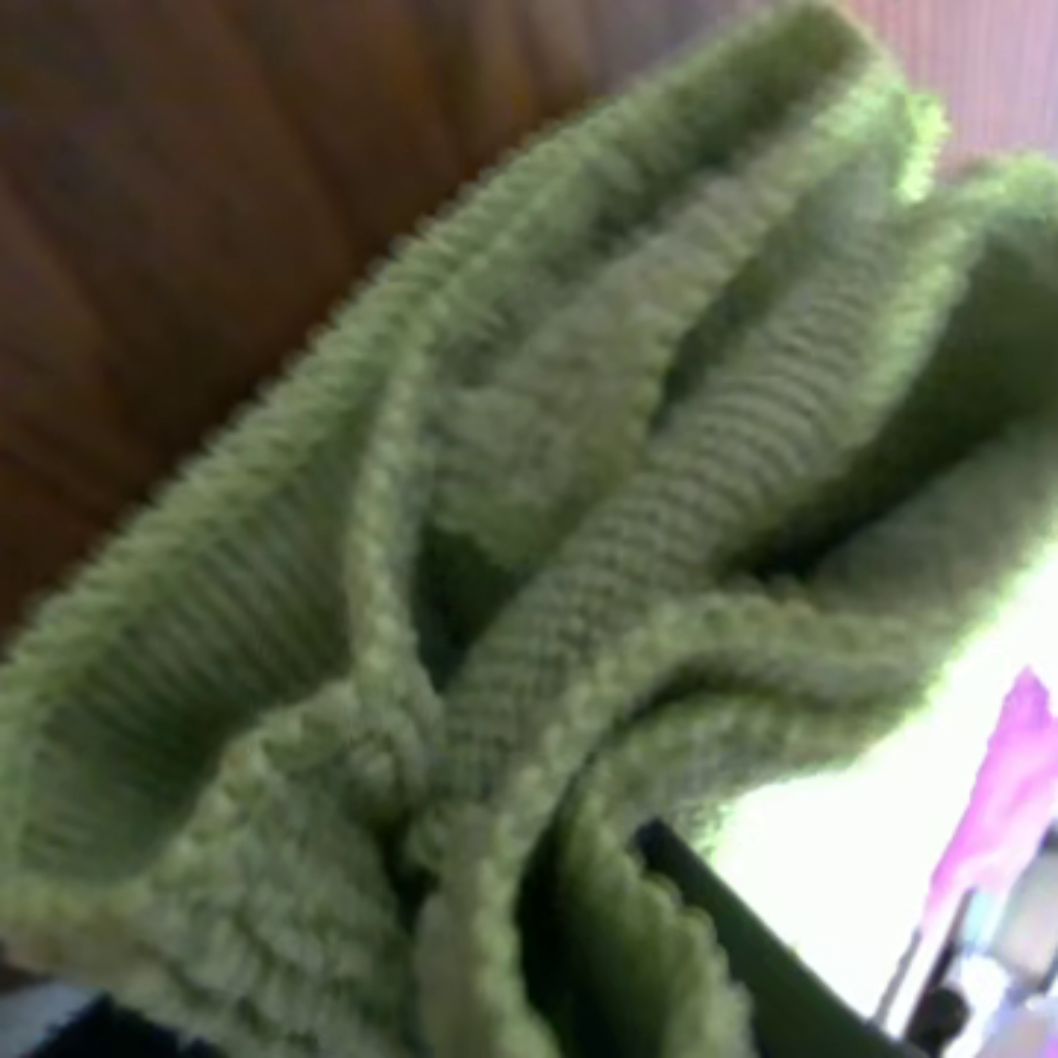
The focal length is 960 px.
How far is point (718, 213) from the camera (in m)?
0.08
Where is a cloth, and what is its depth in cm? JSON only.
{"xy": [665, 459], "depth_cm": 7.6}
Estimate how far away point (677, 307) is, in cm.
7.5
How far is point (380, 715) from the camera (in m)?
0.07
